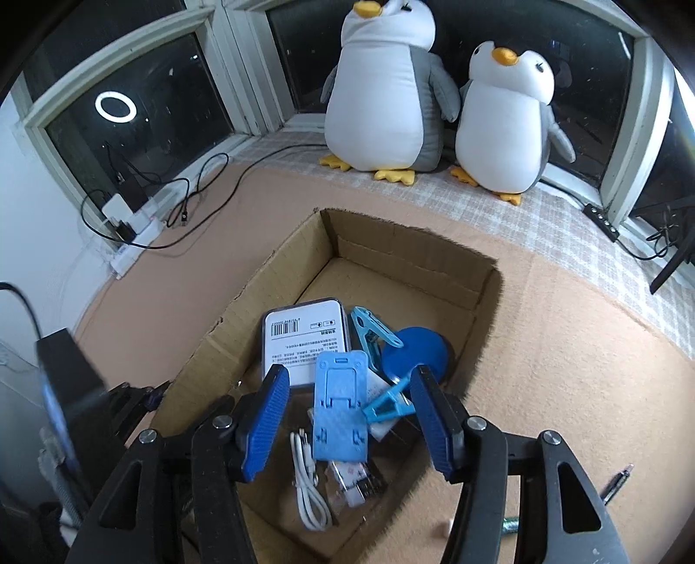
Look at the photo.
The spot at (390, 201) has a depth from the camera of 31.7 cm.
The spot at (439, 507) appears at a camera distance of 14.6 cm.
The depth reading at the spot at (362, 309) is 22.0 cm.
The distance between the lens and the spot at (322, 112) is 47.8 cm.
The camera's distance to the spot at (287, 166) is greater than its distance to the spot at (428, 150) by 10.4 cm.
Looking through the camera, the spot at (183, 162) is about 45.0 cm away.
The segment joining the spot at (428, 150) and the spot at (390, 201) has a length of 9.4 cm.
